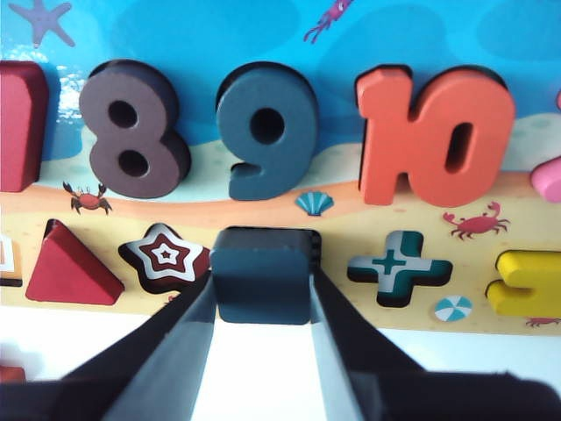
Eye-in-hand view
Prompt: Distance between point column 482, row 62 and point column 315, row 158 please
Answer in meters. Roughly is fine. Tell me briefly.
Response: That's roughly 0.05 m.

Prompt: Distance between point column 290, row 25 and point column 290, row 289 please
Answer in meters. Roughly is fine. Tell me briefly.
Response: That's roughly 0.07 m.

Prompt: Distance between point column 144, row 237 and point column 298, row 17 please
Answer in meters. Roughly is fine. Tell me briefly.
Response: That's roughly 0.09 m.

